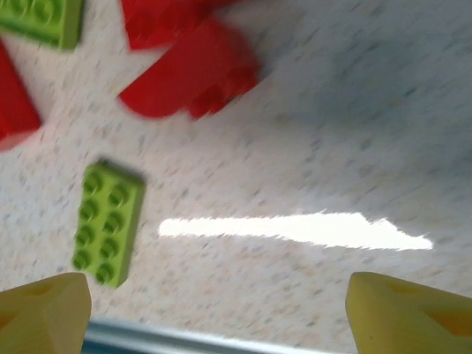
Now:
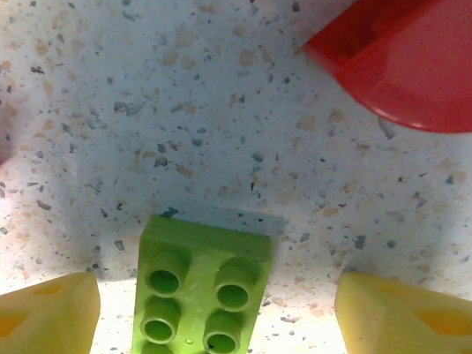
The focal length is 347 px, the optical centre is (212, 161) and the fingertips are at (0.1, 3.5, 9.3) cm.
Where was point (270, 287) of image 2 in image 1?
[145, 214]
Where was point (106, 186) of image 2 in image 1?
[81, 144]
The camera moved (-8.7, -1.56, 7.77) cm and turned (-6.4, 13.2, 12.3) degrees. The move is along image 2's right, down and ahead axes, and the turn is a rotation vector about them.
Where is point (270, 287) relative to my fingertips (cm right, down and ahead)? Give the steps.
In image 1: (145, 214)
Lens distortion: small
With the camera's turn undone = (145, 214) rotated by (6.4, -13.2, -12.3) degrees = (69, 200)
Parallax in x = 69 - 270 = -201 px
Pixels from centre = 69 - 212 = -143 px
Depth = (focal length * move right - pixels from centre * move ahead) / parallax = (347 * (-8.7) - (-143) * 7.77) / (-201) = (-3018.9 - (-1111.11)) / (-201) = -1907.79 / (-201) = 9.5 cm
Right of the camera = (x - centre x) * depth / focal length = (270 - 212) * 9.5 / 347 = 1.6 cm
Down from the camera = (y - centre y) * depth / focal length = (287 - 161) * 9.5 / 347 = 3.4 cm
From the fingertips = (right, down, depth) - fingertips = (1.6, 3.4, 9.5) - (0.1, 3.5, 9.3) = (1.5, -0.1, 0.2) cm
Is that point where the fingertips would close? yes
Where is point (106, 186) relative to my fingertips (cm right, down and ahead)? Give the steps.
In image 1: (81, 144)
Lens distortion: small
With the camera's turn undone = (81, 144) rotated by (6.4, -13.2, -12.3) degrees = (-27, 142)
Parallax in x = -27 - 106 = -133 px
Pixels from centre = -27 - 212 = -239 px
Depth = (focal length * move right - pixels from centre * move ahead) / parallax = (347 * (-8.7) - (-239) * 7.77) / (-133) = (-3018.9 - (-1857.03)) / (-133) = -1161.87 / (-133) = 8.7 cm
Right of the camera = (x - centre x) * depth / focal length = (106 - 212) * 8.7 / 347 = -2.7 cm
Down from the camera = (y - centre y) * depth / focal length = (186 - 161) * 8.7 / 347 = 0.6 cm
From the fingertips = (right, down, depth) - fingertips = (-2.7, 0.6, 8.7) - (0.1, 3.5, 9.3) = (-2.8, -2.9, -0.6) cm
Is that point where the fingertips would close? no
